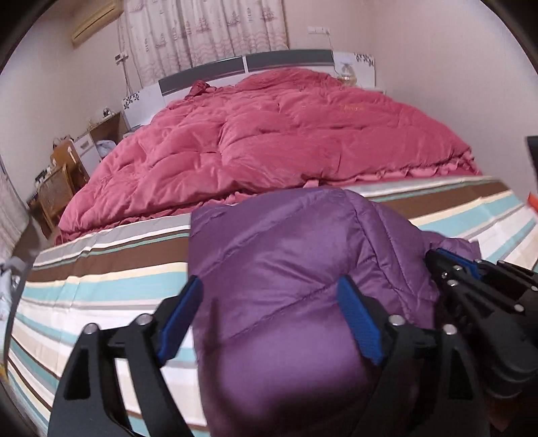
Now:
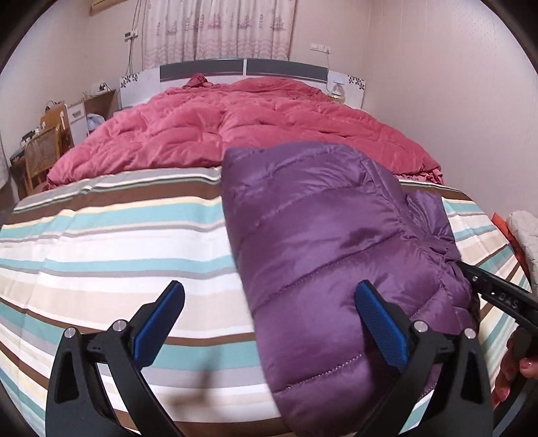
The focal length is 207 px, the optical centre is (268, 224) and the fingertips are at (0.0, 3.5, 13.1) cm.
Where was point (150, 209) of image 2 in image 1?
[139, 280]
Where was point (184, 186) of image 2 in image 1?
[169, 246]
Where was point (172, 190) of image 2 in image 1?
[158, 254]
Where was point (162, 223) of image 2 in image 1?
[150, 301]
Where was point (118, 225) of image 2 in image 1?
[113, 301]
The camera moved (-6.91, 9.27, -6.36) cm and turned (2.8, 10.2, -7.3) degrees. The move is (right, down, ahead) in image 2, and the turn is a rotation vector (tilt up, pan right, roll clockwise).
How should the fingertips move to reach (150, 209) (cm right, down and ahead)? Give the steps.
In image 1: (139, 280)
Lens distortion: too large to triangulate
Depth by eye: about 27.1 cm
Right of the camera: about -17.6 cm
Down from the camera: about -2.2 cm
Offset = (right, down, depth) - fingertips = (-17.6, -2.2, 27.1) - (0.0, 3.5, 13.1) = (-17.6, -5.7, 14.0) cm
Between the fingers? no
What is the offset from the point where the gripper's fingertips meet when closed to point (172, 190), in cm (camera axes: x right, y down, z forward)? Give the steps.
In image 1: (158, 254)
Lens distortion: too large to triangulate
Depth by eye: about 31.0 cm
Right of the camera: about -15.7 cm
Down from the camera: about -5.5 cm
Offset = (right, down, depth) - fingertips = (-15.7, -5.5, 31.0) - (0.0, 3.5, 13.1) = (-15.7, -9.0, 17.9) cm
Between the fingers? no
